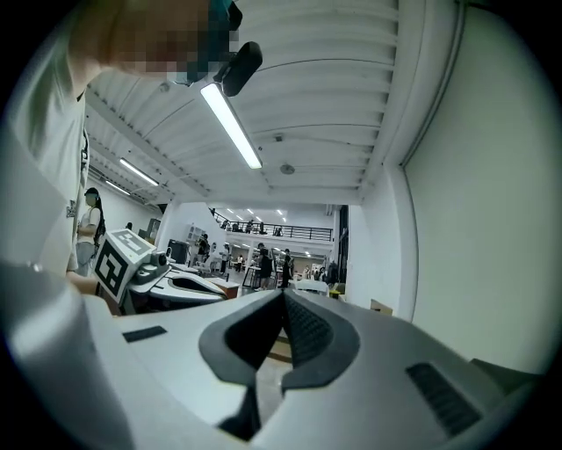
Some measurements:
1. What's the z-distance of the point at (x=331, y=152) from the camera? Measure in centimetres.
177.9 cm.
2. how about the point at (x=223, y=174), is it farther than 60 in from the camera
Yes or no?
Yes.
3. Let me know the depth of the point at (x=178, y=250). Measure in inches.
145.8 in.
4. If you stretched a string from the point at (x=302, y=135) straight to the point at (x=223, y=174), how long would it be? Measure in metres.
1.892 m.
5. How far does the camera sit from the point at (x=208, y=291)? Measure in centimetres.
17.4 cm.
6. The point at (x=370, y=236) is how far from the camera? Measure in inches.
78.1 in.
